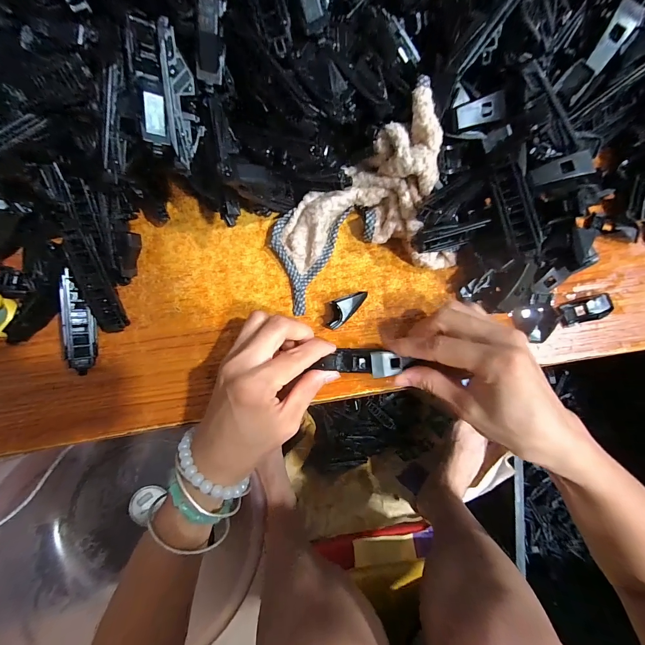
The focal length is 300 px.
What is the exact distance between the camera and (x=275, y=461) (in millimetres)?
488

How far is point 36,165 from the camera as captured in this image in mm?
207

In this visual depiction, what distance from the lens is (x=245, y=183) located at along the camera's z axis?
0.630ft

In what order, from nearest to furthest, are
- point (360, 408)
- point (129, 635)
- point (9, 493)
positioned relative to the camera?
point (129, 635), point (9, 493), point (360, 408)

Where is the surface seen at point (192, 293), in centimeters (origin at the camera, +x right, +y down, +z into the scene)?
(-10.7, -2.4, 24.6)

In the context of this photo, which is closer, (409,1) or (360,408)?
(409,1)

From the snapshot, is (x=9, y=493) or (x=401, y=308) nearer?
(x=401, y=308)

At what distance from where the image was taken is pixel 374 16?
201mm

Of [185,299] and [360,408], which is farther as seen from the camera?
[360,408]

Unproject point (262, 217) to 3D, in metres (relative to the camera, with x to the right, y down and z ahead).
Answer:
(-0.051, -0.089, 0.254)

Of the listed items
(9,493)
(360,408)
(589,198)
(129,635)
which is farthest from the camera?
(360,408)

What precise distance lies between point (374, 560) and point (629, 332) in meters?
0.48

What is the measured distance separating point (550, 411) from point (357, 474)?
0.44m

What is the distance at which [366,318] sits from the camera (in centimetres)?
24.9

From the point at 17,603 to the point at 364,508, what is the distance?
0.49m

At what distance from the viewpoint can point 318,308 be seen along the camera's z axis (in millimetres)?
248

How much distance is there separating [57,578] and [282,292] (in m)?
0.57

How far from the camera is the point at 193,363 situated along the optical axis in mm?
241

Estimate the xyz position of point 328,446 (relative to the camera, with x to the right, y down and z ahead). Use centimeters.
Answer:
(1.3, 24.3, 58.9)

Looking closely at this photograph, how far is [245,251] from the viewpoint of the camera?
0.25 metres

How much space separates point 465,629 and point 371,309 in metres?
0.22

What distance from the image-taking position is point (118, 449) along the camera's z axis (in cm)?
52.0

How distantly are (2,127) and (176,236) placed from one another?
115 mm
